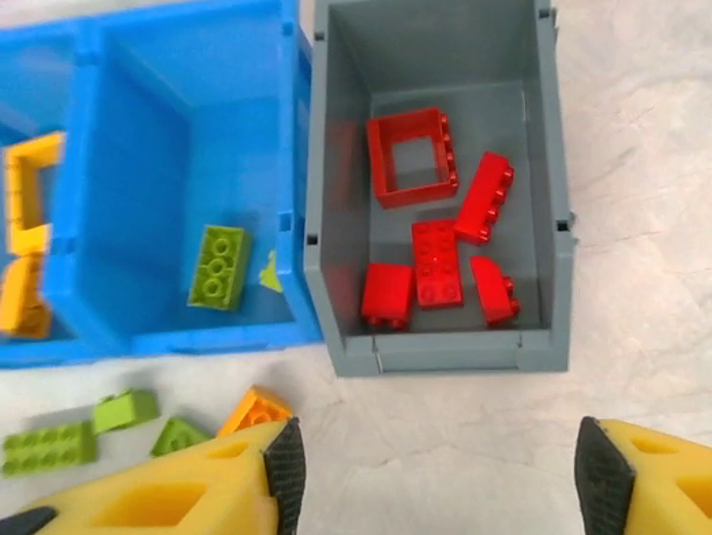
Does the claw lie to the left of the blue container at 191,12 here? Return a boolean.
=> False
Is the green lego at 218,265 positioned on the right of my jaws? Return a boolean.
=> False
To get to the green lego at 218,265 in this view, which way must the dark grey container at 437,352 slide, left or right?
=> Left.
